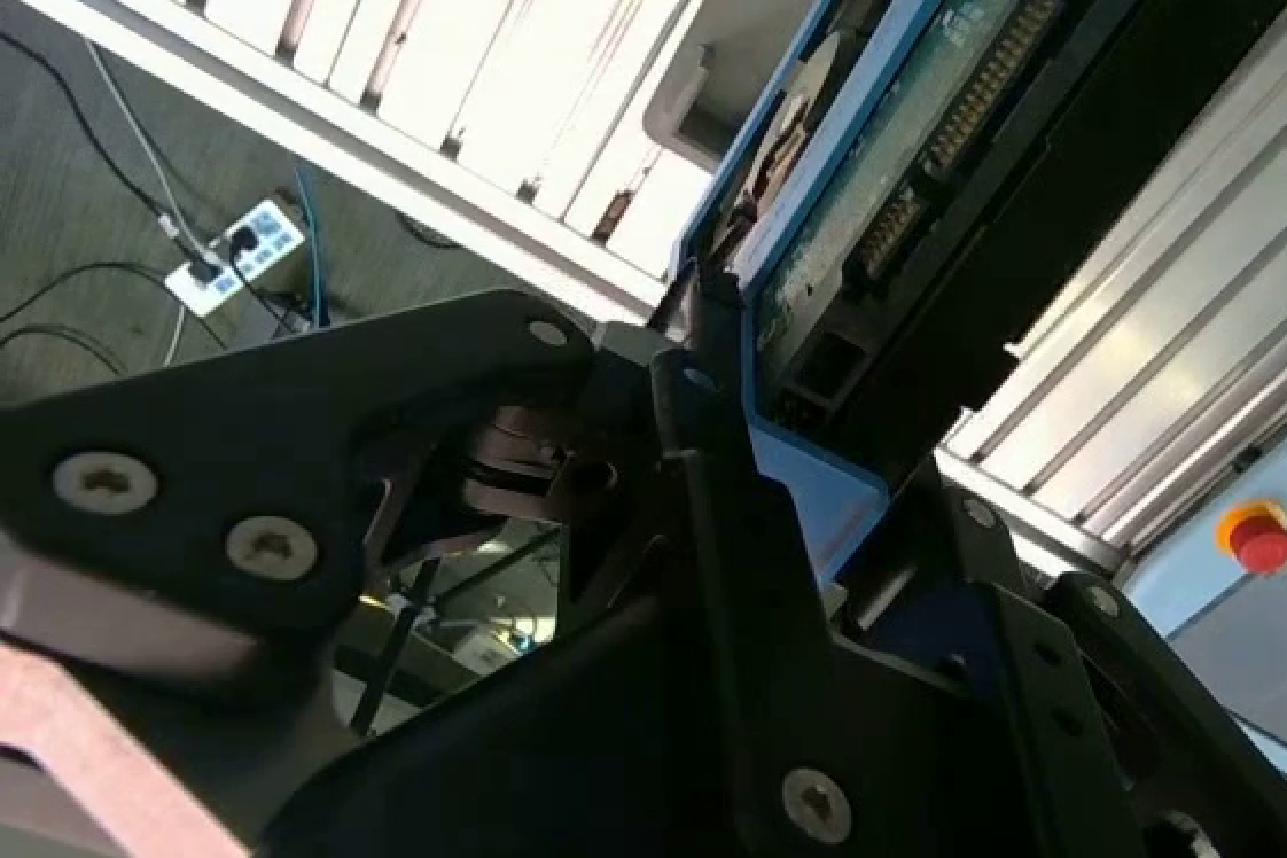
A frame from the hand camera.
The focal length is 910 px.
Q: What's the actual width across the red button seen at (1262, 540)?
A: 31 millimetres
